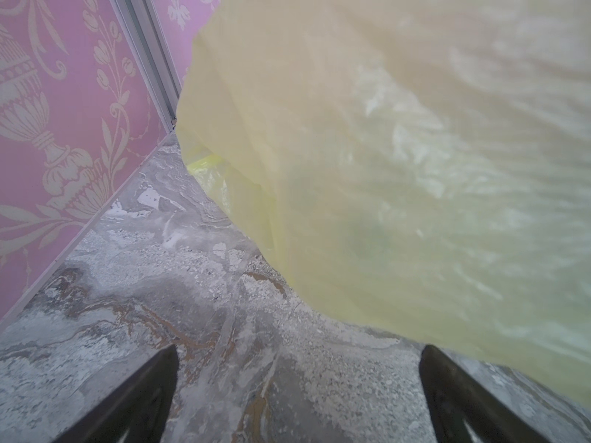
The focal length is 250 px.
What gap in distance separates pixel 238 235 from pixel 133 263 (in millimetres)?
88

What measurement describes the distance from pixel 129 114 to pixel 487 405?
46.2cm

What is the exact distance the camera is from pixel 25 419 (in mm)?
144

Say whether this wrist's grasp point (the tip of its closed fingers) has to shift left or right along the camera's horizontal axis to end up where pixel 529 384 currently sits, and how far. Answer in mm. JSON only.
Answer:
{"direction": "right", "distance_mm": 132}

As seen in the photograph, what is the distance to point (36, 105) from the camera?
25.3 cm

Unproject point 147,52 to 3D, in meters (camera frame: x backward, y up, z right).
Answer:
(-0.371, 0.236, -0.221)

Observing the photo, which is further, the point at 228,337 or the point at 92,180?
the point at 92,180

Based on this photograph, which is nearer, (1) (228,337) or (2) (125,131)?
(1) (228,337)

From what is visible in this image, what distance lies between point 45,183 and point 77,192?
0.115ft

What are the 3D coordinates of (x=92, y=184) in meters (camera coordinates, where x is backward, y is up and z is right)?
(-0.317, 0.044, -0.256)

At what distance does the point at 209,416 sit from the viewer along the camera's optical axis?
14.0cm

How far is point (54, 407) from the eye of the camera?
0.484 feet

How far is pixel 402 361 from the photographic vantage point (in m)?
0.15

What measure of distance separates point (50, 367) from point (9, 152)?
0.20 meters

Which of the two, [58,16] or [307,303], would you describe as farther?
[58,16]

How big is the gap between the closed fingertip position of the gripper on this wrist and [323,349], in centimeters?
7.1

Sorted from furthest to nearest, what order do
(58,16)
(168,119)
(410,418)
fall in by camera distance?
(168,119), (58,16), (410,418)

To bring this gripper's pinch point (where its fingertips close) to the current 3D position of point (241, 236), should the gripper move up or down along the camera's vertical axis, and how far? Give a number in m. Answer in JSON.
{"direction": "up", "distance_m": 0.037}

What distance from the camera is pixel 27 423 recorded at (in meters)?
0.14

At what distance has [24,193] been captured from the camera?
0.812 feet

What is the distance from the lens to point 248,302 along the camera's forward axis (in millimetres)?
183

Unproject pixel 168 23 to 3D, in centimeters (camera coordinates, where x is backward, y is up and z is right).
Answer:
(-36.5, 27.3, -18.6)

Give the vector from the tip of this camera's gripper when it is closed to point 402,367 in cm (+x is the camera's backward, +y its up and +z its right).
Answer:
(-5.5, -3.2, 6.4)

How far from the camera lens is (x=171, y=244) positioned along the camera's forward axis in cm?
22.3

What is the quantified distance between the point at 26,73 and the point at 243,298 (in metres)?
0.30

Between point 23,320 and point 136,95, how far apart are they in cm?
31.5

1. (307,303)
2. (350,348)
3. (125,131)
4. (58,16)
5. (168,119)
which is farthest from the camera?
(168,119)
